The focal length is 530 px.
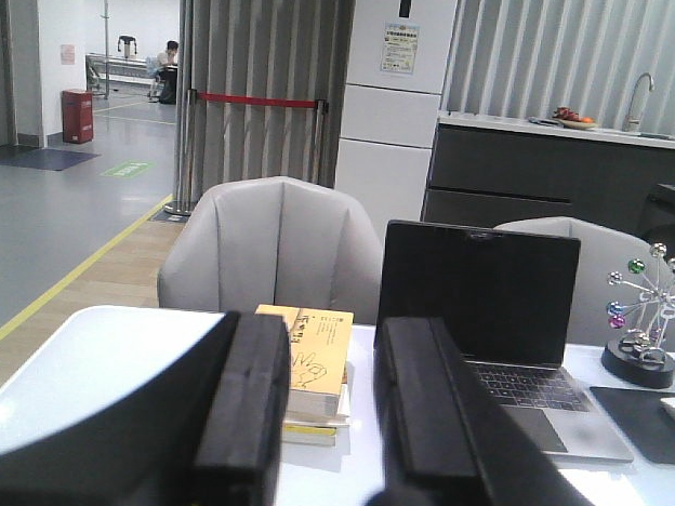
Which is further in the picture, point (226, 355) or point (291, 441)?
point (291, 441)

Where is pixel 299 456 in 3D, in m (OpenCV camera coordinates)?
(-0.043, 0.230, 0.614)

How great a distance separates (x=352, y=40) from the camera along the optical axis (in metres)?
3.09

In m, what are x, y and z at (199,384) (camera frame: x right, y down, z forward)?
(-0.022, 0.021, 0.087)

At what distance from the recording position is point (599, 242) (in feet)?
3.71

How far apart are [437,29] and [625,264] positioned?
234.9 centimetres

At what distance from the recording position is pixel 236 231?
113.9cm

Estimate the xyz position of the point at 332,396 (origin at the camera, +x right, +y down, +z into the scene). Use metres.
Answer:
(-0.006, 0.163, 0.613)

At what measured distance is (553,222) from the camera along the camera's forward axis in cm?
115.8

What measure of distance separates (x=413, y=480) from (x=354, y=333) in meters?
0.83

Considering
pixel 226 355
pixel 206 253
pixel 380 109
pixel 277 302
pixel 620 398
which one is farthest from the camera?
pixel 380 109

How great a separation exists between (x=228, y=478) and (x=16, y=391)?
2.337 feet

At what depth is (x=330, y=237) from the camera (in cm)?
116.6

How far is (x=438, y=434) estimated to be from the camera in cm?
7.9

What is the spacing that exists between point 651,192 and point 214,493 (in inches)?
103.75

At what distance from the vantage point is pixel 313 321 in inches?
30.61

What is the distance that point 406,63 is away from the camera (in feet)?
10.22

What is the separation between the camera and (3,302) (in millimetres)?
2341

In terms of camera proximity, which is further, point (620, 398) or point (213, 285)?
point (213, 285)

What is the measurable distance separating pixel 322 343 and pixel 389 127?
2.70m

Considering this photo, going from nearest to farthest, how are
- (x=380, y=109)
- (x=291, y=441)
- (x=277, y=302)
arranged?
1. (x=291, y=441)
2. (x=277, y=302)
3. (x=380, y=109)

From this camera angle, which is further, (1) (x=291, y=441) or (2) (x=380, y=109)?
(2) (x=380, y=109)

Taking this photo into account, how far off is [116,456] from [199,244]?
41.40 inches
